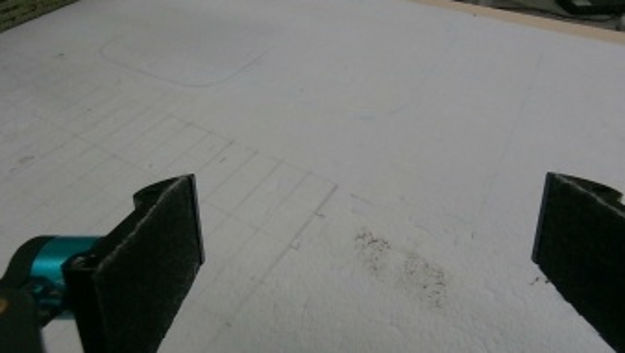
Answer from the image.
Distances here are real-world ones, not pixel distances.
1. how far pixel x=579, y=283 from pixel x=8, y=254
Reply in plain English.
Best guess: 24.5 cm.
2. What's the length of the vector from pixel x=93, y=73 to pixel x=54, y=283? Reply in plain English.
Close to 31.5 cm.
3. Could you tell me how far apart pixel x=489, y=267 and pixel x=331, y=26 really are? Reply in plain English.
roughly 27.2 cm
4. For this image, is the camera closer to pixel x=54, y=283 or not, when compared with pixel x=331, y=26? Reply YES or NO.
YES
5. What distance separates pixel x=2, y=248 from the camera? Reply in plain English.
I'd estimate 21.0 cm.
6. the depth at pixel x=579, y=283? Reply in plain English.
8.1 cm from the camera.
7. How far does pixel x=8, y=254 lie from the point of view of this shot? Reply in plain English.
20.7 cm.
